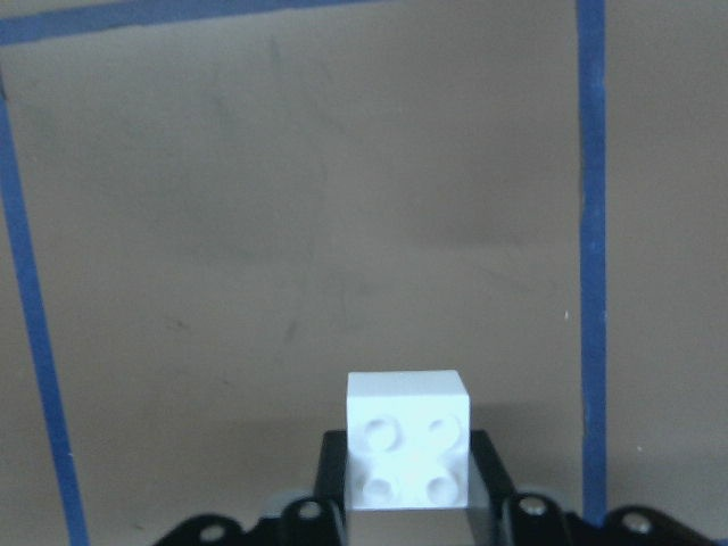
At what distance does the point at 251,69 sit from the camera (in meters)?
0.205

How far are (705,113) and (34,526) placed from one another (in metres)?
0.341

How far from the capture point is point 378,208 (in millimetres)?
211

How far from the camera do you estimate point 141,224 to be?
22.0cm

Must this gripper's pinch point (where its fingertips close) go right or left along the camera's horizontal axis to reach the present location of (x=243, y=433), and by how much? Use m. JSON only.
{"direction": "left", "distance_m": 0.066}

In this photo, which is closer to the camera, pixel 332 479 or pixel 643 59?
pixel 332 479

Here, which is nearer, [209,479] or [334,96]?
[334,96]

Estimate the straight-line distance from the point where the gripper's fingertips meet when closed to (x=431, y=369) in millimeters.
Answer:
65

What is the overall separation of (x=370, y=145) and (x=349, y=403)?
10.7 cm

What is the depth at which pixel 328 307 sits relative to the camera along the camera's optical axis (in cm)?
22.0

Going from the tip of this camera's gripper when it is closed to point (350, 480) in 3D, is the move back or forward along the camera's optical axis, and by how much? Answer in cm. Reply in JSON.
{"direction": "back", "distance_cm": 1.8}

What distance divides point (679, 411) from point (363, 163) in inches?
6.44

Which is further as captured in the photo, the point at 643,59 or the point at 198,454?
the point at 198,454

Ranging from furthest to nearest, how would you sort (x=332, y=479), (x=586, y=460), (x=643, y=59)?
(x=586, y=460) > (x=643, y=59) > (x=332, y=479)

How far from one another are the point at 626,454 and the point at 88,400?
23.4cm

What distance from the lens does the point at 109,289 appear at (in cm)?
22.6

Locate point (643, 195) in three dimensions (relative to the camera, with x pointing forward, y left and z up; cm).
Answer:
(20.2, -10.6, 3.0)

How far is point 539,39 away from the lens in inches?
7.69

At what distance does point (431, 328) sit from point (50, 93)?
0.596 feet

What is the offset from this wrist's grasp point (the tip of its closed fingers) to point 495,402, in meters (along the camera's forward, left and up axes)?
(0.061, -0.042, 0.004)

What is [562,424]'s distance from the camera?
8.68 inches

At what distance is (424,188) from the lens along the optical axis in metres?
0.208

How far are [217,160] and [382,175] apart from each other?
0.067 metres

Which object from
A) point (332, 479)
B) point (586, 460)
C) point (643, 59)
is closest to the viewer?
point (332, 479)

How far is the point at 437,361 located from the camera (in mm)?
220

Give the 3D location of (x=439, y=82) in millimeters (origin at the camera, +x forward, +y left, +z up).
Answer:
(201, -28, 72)

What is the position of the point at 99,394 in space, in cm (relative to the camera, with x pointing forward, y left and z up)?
(23.5, 11.9, -5.4)
